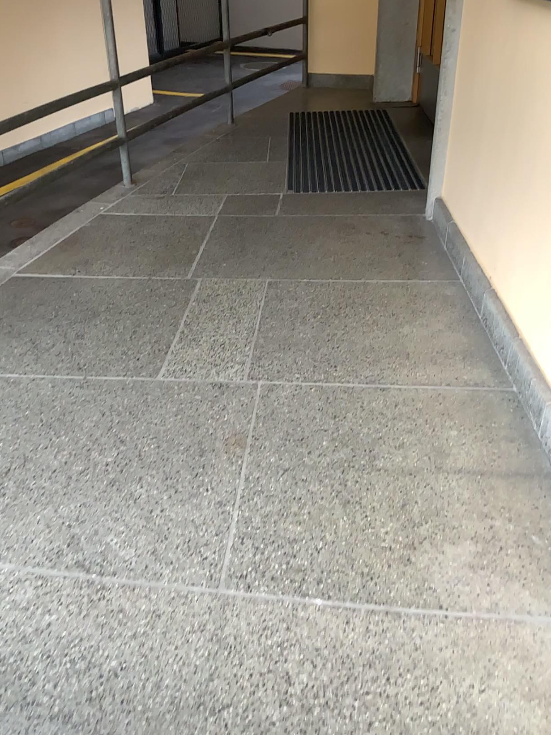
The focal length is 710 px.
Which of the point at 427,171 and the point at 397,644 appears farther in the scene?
the point at 427,171

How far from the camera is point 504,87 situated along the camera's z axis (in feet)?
6.73

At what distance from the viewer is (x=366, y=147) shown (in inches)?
160

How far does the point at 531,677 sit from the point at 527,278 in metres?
1.06

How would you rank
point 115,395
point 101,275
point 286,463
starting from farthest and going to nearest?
point 101,275, point 115,395, point 286,463

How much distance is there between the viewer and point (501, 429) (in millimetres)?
1723

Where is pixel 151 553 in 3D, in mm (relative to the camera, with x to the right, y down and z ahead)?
(-242, 366, 1392)

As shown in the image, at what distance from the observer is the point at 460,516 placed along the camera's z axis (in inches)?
57.8

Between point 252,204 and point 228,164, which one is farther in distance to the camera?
point 228,164

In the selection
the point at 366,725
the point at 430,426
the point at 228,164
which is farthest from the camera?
the point at 228,164

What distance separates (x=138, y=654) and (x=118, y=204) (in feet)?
8.12

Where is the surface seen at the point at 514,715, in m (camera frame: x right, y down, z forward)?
(0.37, 0.53, 1.10)

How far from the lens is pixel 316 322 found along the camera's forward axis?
2.23 metres

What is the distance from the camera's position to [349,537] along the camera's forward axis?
4.68 feet

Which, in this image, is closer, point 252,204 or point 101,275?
point 101,275

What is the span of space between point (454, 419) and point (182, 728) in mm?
990

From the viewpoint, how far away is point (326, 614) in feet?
4.13

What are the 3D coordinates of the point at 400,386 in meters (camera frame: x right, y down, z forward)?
(0.33, 0.05, 1.90)

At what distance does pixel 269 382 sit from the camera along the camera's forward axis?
1926 mm

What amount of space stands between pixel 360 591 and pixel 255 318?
44.3 inches

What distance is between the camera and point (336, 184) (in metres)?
3.47

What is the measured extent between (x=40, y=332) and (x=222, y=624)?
4.21 feet

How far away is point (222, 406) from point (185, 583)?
23.4 inches
